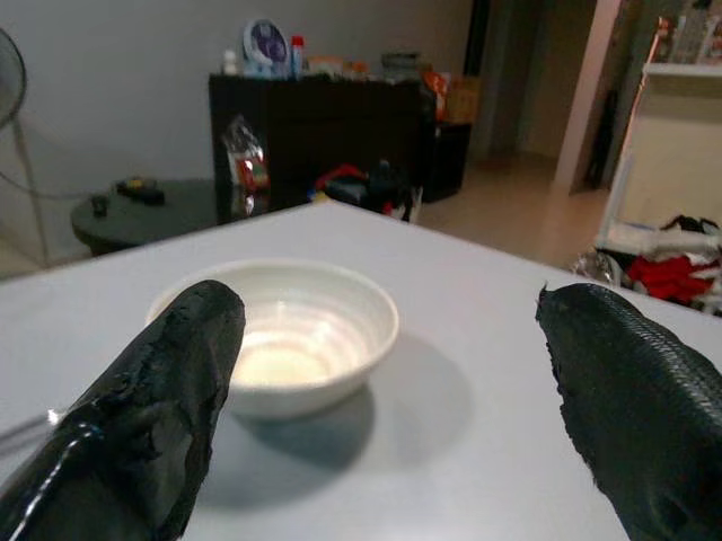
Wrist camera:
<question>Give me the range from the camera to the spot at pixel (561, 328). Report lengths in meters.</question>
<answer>0.092</answer>
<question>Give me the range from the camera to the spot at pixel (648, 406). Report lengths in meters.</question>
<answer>0.067</answer>
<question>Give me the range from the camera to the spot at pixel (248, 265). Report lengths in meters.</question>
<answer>0.355</answer>
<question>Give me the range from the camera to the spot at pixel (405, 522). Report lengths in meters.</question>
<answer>0.250</answer>
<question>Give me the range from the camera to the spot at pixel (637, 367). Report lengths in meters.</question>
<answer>0.070</answer>
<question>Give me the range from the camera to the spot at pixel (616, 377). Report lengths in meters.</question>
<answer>0.074</answer>
